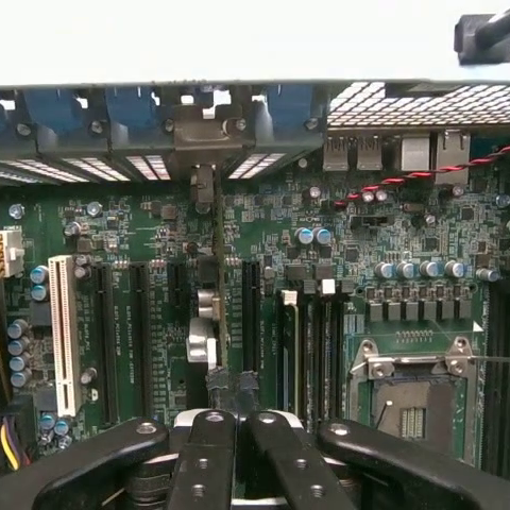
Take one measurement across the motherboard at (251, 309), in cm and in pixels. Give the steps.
True size ≈ 27.6 cm
Edges: (6, 309), (489, 309)
Size in pixels = 489 - 6 = 483 px
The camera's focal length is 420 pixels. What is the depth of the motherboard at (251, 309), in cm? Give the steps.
Distance = focal length × true size / size in pixels = 420 × 27.6 / 483 = 24.0 cm
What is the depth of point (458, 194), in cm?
22.6
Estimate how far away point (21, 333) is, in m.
0.226
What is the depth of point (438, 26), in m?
0.079
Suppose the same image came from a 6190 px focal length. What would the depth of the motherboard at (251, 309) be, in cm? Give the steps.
Distance = focal length × true size / size in pixels = 6190 × 27.6 / 483 = 353.7 cm
